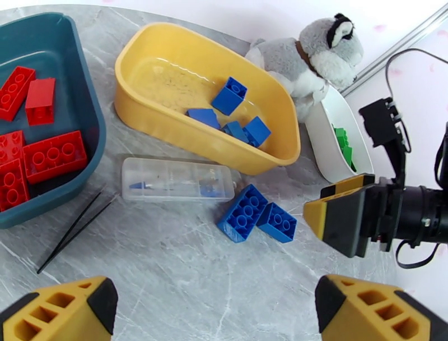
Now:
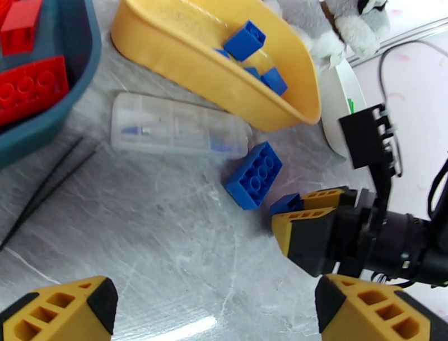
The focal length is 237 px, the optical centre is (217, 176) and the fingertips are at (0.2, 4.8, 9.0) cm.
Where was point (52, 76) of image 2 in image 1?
[73, 147]
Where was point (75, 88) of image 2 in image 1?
[93, 158]
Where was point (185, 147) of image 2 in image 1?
[179, 196]
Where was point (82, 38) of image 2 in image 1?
[91, 118]
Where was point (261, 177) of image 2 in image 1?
[247, 215]
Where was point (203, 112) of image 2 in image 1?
[193, 166]
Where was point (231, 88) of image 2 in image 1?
[214, 146]
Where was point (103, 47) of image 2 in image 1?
[109, 120]
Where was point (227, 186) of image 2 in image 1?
[219, 224]
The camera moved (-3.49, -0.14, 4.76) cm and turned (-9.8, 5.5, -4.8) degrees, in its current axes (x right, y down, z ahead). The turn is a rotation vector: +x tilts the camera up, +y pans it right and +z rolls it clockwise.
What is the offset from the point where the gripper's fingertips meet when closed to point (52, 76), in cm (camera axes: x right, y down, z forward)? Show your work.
In image 1: (73, 147)
Lens distortion: too large to triangulate
Depth ≈ 11.6 cm
Right of the camera ≈ -11.2 cm
Down from the camera ≈ -6.7 cm
From the fingertips = (right, down, depth) − fingertips = (-11.2, -6.7, 11.6) − (0.2, 4.8, 9.0) = (-11.4, -11.5, 2.6) cm
Is that point where the fingertips would close? no
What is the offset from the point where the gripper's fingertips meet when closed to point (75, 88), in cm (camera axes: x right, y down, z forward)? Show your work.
In image 1: (93, 158)
Lens distortion: too large to triangulate
Depth ≈ 8.9 cm
Right of the camera ≈ -6.7 cm
Down from the camera ≈ -4.1 cm
From the fingertips = (right, down, depth) − fingertips = (-6.7, -4.1, 8.9) − (0.2, 4.8, 9.0) = (-6.9, -8.9, -0.1) cm
Is that point where the fingertips would close? no
